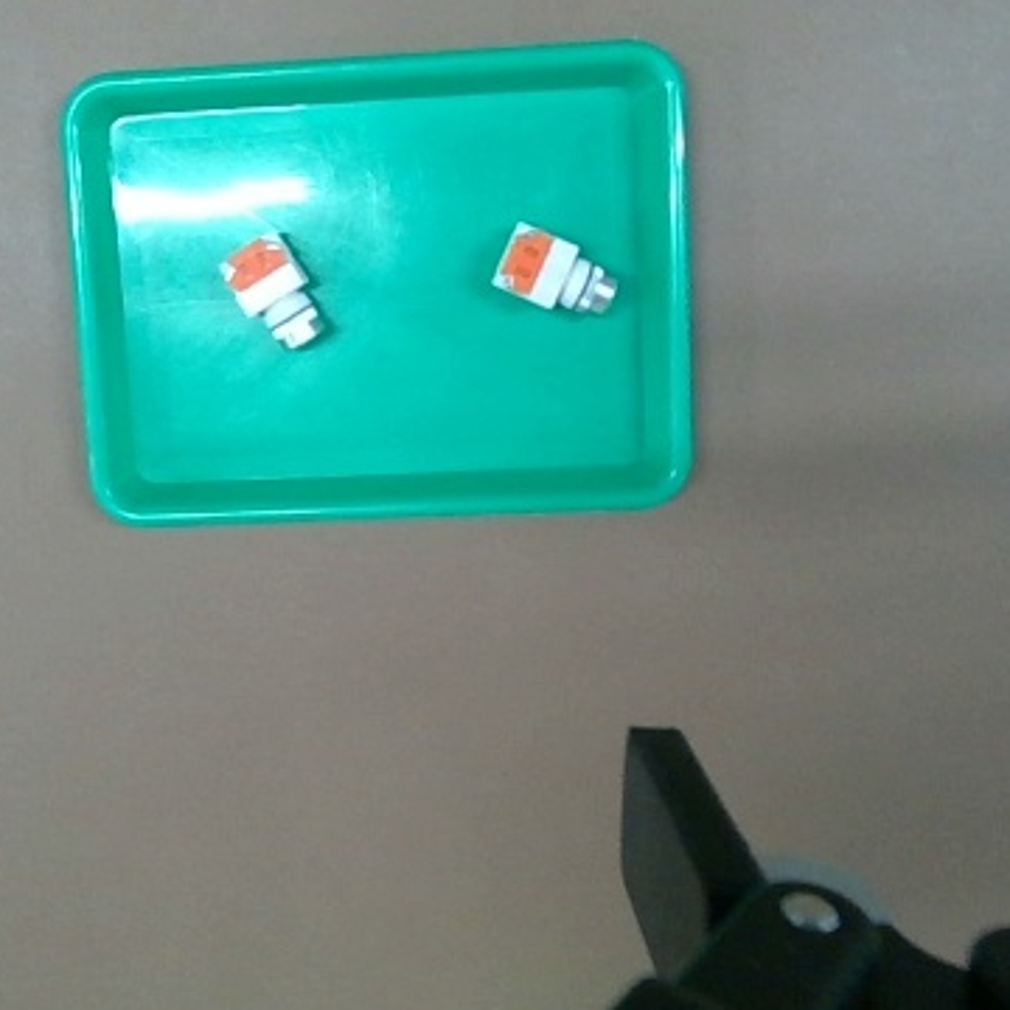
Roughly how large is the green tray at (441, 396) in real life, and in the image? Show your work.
Actual size ≈ 33.7 cm
Opposite edges: (75, 303), (686, 271)
Size in pixels = √((686 - 75)² + (303 - 271)²) = 612 px
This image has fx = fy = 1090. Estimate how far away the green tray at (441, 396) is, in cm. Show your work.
Depth = focal length · actual size / size in pixels = 1090 · 33.7 / 612 = 60.0 cm
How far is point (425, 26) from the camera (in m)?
0.601
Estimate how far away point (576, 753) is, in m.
0.648
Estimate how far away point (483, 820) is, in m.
0.656
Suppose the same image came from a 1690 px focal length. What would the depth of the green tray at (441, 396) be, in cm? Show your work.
Depth = focal length · actual size / size in pixels = 1690 · 33.7 / 612 = 93.1 cm
